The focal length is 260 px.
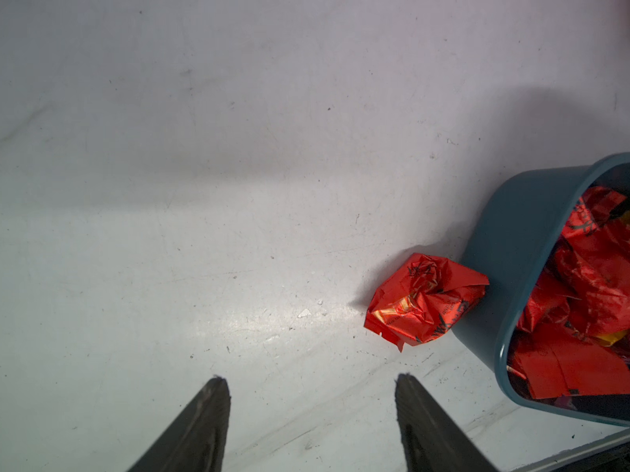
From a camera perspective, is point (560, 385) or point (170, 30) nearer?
point (170, 30)

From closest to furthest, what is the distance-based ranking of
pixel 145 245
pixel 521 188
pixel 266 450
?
pixel 145 245 < pixel 521 188 < pixel 266 450

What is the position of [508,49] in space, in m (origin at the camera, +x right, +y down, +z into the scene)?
(0.134, -0.122, 0.193)

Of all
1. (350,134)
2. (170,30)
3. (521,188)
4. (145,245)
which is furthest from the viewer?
(521,188)

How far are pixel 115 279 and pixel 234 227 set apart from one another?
0.076m

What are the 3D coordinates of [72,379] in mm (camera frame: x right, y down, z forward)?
(-154, 85, 158)

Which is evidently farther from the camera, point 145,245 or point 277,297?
point 277,297

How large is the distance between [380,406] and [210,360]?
157 millimetres

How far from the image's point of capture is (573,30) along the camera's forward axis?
0.675ft

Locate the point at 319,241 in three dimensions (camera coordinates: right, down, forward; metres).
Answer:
(0.003, 0.004, 0.186)

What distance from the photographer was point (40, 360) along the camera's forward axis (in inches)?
5.88

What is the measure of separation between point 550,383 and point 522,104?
183 millimetres

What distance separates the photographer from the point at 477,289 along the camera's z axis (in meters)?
0.182

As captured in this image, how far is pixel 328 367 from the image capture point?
21.5 cm

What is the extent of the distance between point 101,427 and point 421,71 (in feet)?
1.015

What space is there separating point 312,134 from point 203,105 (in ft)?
0.216

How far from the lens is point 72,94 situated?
0.126 m

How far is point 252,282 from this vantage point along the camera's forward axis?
0.179 metres

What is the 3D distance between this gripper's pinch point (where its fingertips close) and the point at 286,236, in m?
0.097

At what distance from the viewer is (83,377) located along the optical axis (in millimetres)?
159

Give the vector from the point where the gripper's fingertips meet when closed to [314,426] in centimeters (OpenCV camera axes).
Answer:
(0.5, 10.1, 13.0)

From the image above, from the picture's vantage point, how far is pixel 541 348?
185mm

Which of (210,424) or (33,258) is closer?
(210,424)

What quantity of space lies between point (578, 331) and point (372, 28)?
23.0cm

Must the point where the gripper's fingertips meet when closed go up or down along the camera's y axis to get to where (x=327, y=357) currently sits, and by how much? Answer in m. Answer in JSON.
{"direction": "down", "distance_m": 0.041}

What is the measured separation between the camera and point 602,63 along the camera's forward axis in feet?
0.725

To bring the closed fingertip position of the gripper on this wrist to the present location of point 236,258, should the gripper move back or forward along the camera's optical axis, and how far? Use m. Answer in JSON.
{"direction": "forward", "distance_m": 0.076}
